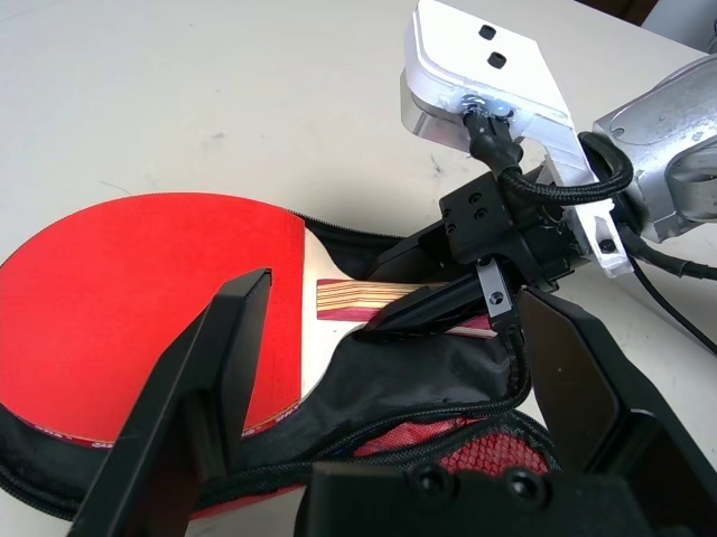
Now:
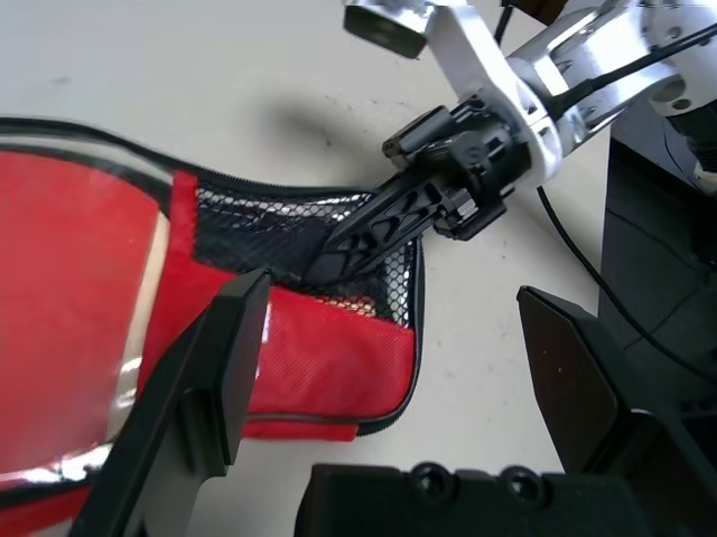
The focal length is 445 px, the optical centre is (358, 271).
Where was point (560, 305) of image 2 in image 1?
on the gripper
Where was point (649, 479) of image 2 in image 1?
on the gripper
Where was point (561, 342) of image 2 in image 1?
on the gripper
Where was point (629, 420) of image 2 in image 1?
on the gripper
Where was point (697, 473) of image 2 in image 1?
on the gripper
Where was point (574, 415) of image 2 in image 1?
on the gripper
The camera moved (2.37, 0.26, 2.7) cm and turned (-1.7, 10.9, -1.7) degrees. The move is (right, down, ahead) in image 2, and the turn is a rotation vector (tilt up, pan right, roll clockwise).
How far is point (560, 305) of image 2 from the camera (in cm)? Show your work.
Same point in image 1: it moves with the camera, so can't triangulate
Depth by eye ≈ 10.9 cm
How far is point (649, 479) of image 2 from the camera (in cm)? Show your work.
Same point in image 1: it moves with the camera, so can't triangulate
Depth by eye ≈ 7.8 cm
